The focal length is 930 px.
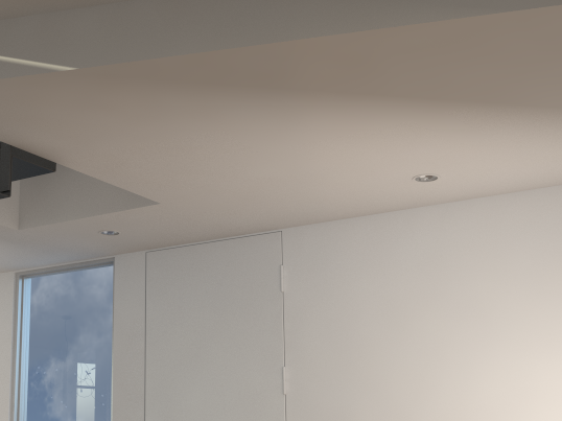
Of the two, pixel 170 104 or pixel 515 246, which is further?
pixel 515 246

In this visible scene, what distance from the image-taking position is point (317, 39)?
2.75 meters

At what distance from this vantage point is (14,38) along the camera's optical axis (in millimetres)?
2981

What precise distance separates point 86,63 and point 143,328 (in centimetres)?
257

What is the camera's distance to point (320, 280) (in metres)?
4.73

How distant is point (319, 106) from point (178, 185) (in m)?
1.07

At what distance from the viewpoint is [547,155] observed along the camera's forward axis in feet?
12.6

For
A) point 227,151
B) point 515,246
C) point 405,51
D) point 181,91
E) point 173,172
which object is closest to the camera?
point 405,51

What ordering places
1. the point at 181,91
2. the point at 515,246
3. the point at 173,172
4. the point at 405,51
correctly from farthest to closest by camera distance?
the point at 515,246
the point at 173,172
the point at 181,91
the point at 405,51

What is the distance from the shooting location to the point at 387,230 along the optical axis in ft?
15.1

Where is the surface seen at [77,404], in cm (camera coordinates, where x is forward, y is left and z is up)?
(539, 120, -115)

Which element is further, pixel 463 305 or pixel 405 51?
pixel 463 305

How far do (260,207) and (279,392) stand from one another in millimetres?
968

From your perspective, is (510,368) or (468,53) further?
(510,368)

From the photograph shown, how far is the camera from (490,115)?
3387 millimetres

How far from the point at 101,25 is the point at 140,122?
516 mm

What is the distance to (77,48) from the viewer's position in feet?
9.57

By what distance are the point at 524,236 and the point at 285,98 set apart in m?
1.63

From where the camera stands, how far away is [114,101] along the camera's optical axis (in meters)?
3.16

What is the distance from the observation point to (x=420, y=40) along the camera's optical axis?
9.12 feet

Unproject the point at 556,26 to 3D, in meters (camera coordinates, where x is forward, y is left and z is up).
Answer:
(2.72, -0.79, 0.52)

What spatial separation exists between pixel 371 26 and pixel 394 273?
204cm

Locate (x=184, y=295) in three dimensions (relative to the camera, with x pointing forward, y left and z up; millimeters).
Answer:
(5110, 537, -470)
